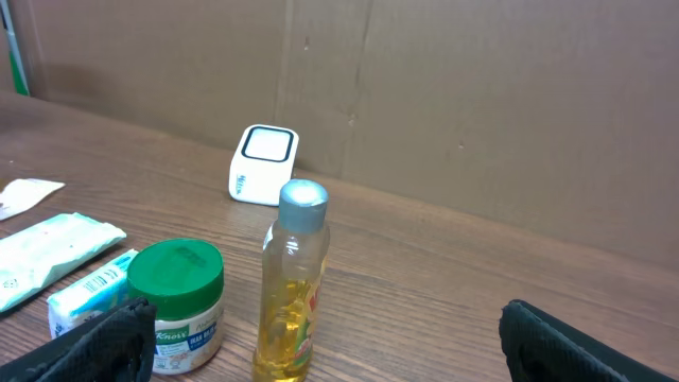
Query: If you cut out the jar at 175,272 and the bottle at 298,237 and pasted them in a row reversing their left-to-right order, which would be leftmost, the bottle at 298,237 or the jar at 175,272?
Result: The bottle
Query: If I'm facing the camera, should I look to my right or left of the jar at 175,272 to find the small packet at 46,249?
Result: Right
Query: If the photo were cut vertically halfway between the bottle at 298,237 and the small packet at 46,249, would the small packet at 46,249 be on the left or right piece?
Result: Left
